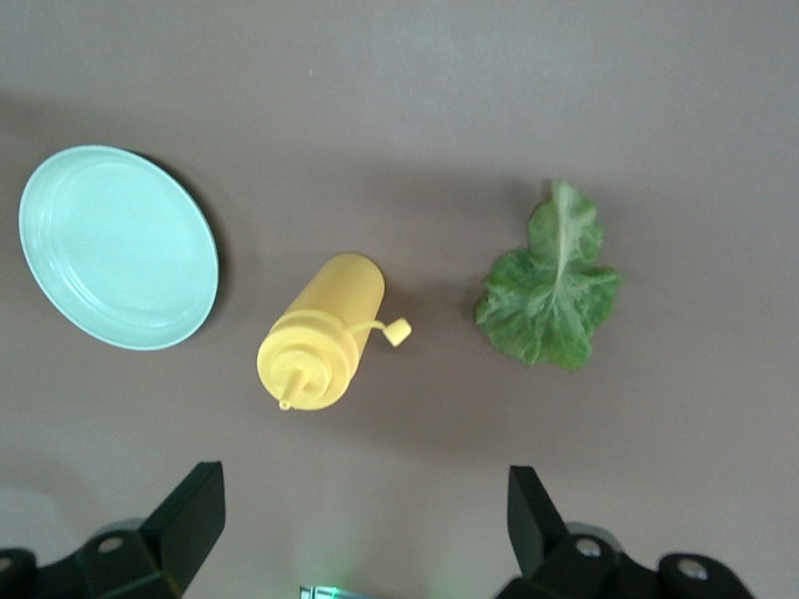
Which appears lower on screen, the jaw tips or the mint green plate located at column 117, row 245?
the jaw tips
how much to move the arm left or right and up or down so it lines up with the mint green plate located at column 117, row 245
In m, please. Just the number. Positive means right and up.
-0.266, 0.079
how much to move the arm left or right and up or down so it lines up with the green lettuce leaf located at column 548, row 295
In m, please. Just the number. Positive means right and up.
0.140, 0.035
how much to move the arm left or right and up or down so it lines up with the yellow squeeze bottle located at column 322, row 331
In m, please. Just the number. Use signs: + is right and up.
-0.038, 0.025
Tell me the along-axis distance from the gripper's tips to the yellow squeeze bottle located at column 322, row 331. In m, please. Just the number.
0.144
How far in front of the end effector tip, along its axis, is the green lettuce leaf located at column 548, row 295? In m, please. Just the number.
0.260
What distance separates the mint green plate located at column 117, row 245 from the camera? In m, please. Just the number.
0.471
